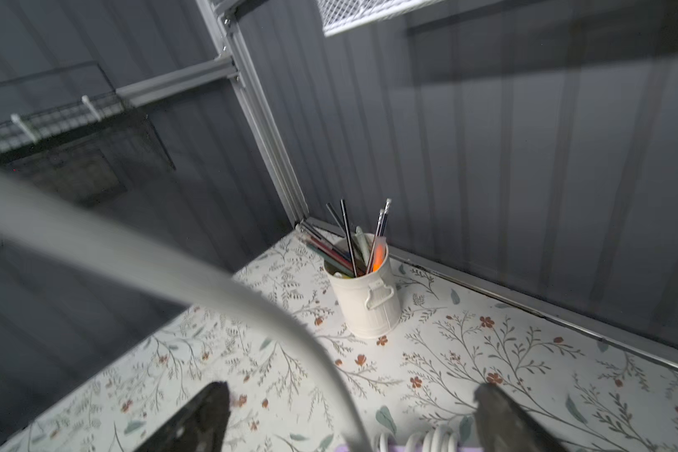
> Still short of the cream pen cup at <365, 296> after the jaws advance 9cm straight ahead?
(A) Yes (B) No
A
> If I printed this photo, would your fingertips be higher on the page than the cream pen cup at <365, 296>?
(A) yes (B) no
B
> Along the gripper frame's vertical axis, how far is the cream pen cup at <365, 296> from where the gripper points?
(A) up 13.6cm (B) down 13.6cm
B
